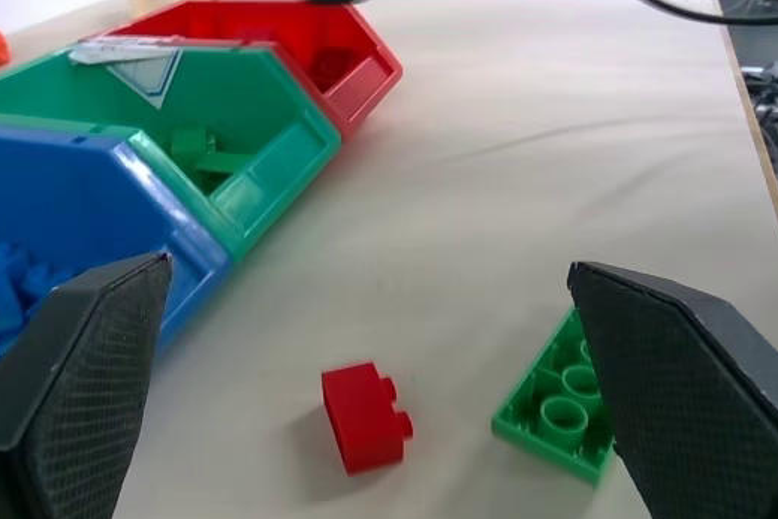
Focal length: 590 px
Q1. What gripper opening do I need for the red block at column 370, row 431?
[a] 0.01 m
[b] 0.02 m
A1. b

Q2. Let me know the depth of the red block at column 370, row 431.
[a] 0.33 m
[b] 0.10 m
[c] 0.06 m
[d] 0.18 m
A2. d

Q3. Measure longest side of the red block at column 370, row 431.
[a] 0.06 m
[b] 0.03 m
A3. b

